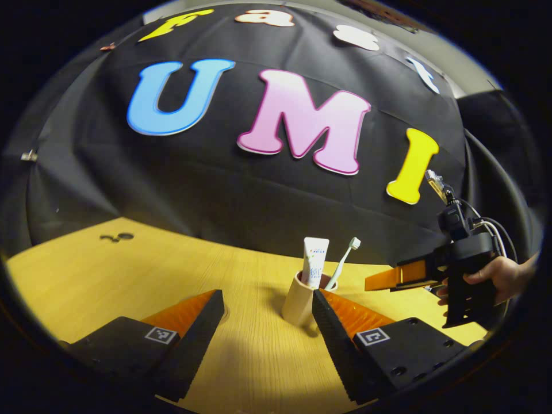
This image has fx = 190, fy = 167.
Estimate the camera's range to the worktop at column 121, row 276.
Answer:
24.4 cm.
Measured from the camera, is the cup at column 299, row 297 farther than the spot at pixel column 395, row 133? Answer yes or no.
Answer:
No.
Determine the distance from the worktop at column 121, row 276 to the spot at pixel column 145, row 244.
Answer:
17.9 cm.
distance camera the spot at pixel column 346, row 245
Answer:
59.7 cm.
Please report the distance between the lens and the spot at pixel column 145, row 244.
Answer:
41.0 cm.
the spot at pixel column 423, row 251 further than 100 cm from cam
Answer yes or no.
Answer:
No.
